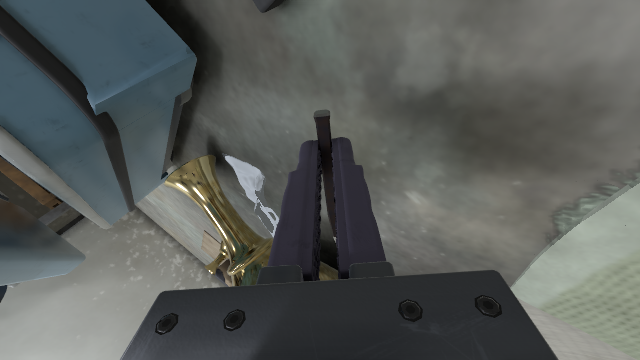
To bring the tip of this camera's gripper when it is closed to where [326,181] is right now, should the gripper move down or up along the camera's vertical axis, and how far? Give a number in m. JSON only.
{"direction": "down", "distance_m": 0.019}

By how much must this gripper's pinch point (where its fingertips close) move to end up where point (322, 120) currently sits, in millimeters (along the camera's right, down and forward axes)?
(-3, -15, -19)

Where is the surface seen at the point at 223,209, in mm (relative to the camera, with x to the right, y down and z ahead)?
(-184, 56, 506)

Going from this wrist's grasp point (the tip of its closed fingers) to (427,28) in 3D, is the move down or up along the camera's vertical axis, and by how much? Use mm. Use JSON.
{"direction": "up", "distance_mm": 90}

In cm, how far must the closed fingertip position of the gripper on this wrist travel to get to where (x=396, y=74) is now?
10.9

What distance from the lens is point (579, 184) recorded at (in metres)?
0.205

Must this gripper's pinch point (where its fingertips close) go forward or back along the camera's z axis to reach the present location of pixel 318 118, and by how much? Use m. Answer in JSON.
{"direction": "back", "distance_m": 0.020}

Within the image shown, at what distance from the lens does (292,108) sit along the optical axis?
32.3 centimetres

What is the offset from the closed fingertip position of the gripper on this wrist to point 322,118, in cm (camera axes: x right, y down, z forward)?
(-0.3, -1.6, -2.0)

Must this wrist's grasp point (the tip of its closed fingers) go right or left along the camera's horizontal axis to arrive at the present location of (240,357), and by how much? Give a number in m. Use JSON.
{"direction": "left", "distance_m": 0.019}

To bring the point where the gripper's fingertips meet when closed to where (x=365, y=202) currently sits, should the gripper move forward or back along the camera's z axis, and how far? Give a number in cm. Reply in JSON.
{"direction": "back", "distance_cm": 6.4}

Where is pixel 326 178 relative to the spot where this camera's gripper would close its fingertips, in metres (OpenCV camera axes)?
(0.000, 0.017, 0.001)

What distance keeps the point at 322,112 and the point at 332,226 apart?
0.082 metres

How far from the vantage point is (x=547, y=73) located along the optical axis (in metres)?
0.170

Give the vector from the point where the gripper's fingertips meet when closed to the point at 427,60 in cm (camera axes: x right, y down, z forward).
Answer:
(7.8, -7.3, 3.7)

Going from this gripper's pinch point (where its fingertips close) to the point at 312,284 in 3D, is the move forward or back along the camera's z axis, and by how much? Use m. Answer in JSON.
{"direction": "back", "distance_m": 0.105}

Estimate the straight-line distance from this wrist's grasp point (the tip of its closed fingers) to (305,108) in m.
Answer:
0.159

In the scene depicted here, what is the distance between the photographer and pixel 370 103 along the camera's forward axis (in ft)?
0.846
